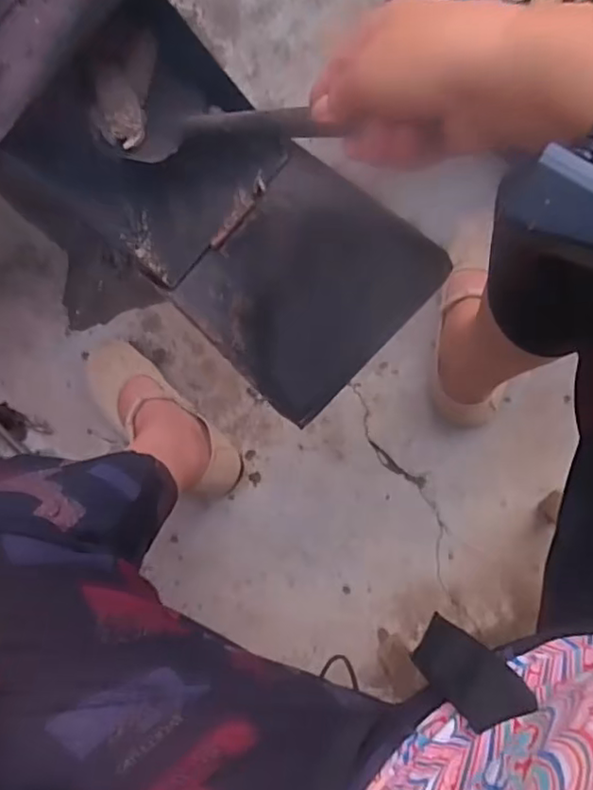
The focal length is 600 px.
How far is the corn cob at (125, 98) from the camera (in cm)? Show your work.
Endpoints: (140, 30), (123, 149)
True size ≈ 10.8 cm
Size in pixels = sqrt((140 - 123)^2 + (149 - 30)^2) = 120 px
Depth = focal length * true size / size in pixels = 600 * 10.8 / 120 = 54.0 cm
